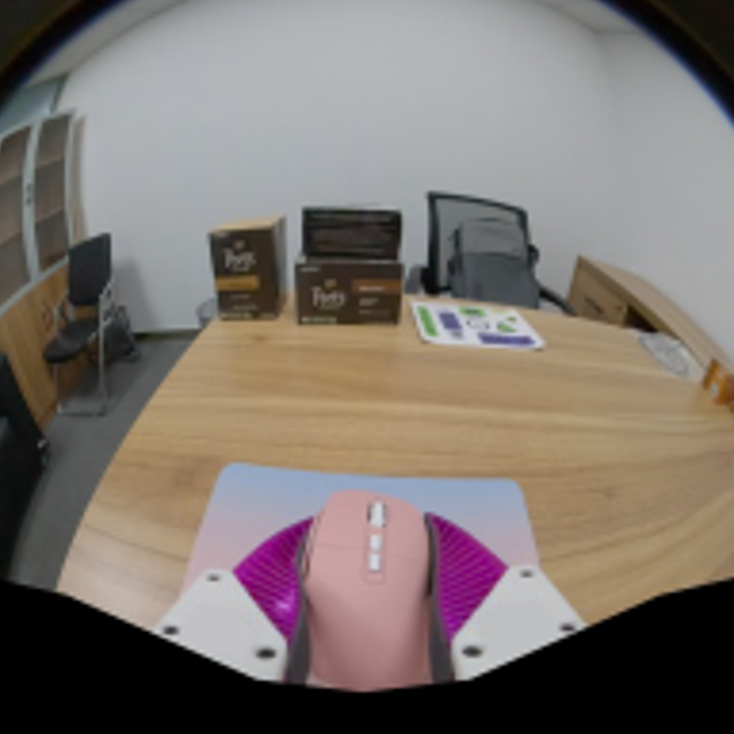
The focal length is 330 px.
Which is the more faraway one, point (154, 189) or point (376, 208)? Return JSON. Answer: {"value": "point (154, 189)"}
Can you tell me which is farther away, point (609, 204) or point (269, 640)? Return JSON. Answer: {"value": "point (609, 204)"}
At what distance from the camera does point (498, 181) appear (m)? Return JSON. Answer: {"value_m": 1.40}
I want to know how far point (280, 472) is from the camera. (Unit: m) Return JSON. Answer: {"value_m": 0.27}
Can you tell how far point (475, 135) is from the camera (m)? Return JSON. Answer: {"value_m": 1.28}
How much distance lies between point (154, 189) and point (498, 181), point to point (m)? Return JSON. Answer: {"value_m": 1.86}
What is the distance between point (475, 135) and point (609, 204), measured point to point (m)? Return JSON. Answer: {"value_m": 0.88}
